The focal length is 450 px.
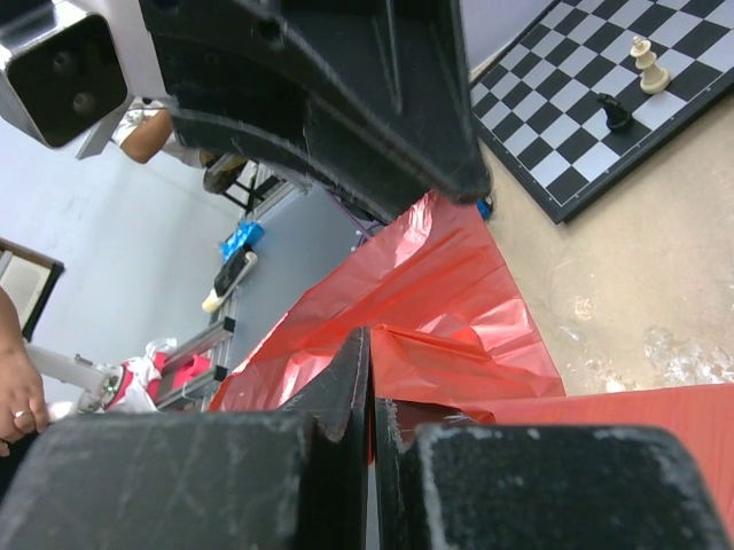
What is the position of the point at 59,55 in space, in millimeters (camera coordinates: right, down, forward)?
(-108, -77, 152)

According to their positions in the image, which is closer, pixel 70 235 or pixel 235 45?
pixel 235 45

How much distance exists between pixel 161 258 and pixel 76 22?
103.95 inches

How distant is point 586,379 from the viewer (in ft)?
1.31

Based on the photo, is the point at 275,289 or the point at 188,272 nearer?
the point at 275,289

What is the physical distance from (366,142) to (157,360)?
104.3 cm

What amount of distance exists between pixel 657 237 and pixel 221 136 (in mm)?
390

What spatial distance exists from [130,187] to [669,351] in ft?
9.19

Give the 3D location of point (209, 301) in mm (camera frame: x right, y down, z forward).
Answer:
(-376, 45, 1014)

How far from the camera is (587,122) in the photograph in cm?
48.7

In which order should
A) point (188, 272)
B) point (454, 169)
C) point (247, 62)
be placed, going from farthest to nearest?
point (188, 272)
point (247, 62)
point (454, 169)

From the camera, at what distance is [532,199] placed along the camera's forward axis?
524mm

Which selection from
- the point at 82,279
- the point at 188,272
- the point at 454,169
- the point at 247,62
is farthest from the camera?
the point at 188,272

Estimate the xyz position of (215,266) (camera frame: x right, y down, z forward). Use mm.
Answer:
(-994, -96, 2780)

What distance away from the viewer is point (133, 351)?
2306 millimetres

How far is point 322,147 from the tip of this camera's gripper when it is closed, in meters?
0.07

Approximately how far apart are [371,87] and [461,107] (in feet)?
0.10

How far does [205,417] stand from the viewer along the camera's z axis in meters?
0.03

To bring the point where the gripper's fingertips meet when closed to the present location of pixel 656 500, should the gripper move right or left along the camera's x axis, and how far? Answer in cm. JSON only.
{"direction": "right", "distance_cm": 2.0}

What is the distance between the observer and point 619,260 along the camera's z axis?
1.382ft

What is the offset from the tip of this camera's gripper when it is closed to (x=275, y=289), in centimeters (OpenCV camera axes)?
(-19.1, -0.4, 71.6)

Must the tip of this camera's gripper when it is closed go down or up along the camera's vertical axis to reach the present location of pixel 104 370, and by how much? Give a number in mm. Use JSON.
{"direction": "down", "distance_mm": 184}

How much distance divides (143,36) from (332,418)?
15.5cm

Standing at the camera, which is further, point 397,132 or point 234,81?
point 234,81

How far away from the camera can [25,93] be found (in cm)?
15.0

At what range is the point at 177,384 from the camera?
3.151 ft

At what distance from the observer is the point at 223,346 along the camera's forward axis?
924 millimetres
